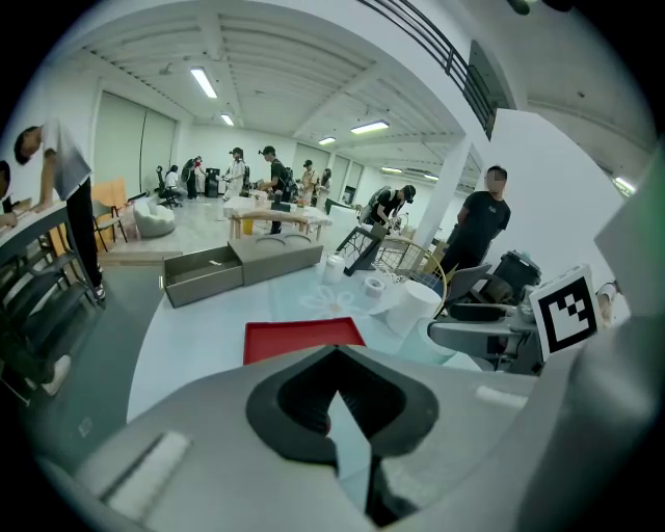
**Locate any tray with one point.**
x=300, y=338

